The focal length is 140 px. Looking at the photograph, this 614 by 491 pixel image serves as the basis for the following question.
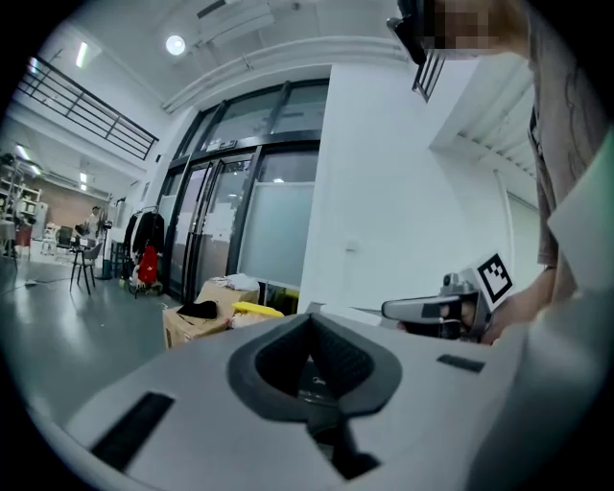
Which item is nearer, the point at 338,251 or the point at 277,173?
the point at 338,251

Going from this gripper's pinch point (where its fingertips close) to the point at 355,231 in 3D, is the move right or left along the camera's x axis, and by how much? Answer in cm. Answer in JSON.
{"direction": "right", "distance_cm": 37.1}

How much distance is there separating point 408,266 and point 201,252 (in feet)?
8.00

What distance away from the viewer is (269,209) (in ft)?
5.46

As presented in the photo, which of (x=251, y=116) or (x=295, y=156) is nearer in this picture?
(x=295, y=156)

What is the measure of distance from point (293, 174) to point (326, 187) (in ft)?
2.27

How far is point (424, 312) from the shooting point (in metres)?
0.15

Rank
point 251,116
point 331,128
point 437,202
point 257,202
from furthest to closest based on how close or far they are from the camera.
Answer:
point 251,116 → point 257,202 → point 331,128 → point 437,202

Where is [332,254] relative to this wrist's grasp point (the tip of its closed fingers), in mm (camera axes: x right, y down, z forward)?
(185, 27, 1040)

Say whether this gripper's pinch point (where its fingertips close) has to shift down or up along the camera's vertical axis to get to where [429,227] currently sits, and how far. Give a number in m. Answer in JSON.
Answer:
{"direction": "up", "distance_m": 0.196}

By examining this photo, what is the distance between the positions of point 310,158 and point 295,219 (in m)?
0.82

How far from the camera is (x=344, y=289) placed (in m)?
1.10

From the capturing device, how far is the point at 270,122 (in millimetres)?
1894

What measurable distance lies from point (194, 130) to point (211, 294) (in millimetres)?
3969

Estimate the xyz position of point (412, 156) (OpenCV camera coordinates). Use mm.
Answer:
(1001, -851, 1098)

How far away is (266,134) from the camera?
5.660 feet

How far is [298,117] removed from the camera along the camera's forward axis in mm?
1836

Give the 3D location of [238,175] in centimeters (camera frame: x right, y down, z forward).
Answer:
(-98.9, -97.3, 182.5)

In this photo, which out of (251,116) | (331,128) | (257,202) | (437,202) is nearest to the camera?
(437,202)

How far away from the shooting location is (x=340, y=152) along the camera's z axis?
1234 millimetres

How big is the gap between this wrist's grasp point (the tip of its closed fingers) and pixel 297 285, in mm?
1435

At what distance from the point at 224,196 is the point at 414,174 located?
2.28m

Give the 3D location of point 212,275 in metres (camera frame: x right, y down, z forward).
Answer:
(-1.285, 0.419, 1.719)

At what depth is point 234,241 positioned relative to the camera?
161.7cm

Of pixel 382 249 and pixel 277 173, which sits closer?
pixel 382 249

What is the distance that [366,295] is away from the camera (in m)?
1.07

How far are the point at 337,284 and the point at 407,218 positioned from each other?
2.640 feet
